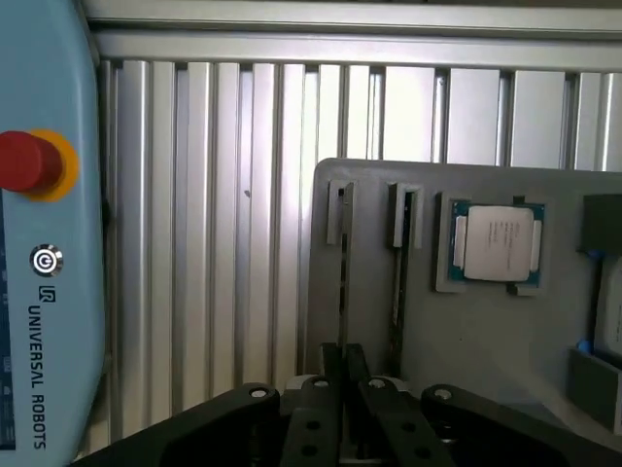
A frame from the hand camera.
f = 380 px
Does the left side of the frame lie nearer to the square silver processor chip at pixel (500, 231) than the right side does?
no
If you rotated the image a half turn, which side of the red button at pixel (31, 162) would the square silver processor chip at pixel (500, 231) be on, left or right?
left
